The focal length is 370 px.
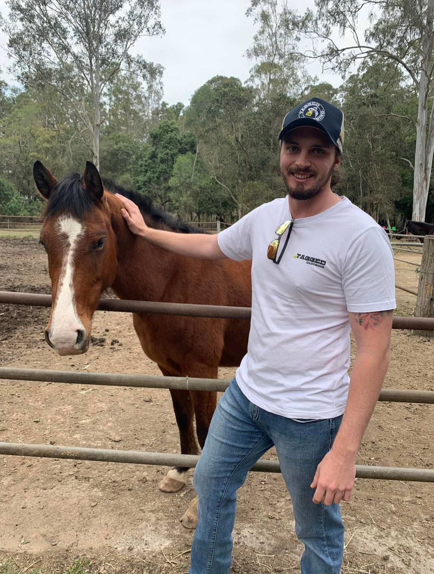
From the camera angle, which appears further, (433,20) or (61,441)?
(433,20)

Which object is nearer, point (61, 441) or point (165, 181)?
point (61, 441)

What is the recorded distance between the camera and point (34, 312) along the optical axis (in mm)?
7184

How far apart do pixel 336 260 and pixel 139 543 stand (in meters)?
2.23

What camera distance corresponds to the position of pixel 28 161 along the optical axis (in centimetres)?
3578

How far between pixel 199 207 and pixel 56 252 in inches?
1278

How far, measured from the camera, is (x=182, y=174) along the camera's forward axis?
32281mm

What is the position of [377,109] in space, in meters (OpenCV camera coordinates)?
(11.40, -12.64, 26.31)

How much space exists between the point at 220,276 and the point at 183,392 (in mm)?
957

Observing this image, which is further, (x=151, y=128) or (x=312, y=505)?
(x=151, y=128)

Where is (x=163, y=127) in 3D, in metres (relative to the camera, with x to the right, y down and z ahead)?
(-5.09, -15.12, 35.16)

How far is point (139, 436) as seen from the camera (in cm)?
360

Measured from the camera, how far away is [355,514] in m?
2.64

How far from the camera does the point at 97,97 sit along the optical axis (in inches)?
891

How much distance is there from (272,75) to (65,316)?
36.1 m

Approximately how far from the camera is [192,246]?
201cm

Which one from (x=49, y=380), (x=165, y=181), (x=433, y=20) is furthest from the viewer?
(x=165, y=181)

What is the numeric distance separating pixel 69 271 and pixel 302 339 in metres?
1.11

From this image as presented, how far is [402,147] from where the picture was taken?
1110 inches

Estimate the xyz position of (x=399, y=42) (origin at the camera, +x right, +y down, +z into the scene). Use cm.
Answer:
(973, -1302, 1972)

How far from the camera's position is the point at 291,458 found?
1.35 meters

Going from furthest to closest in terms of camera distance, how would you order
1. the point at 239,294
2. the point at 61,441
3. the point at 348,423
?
1. the point at 61,441
2. the point at 239,294
3. the point at 348,423

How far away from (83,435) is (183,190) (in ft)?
100
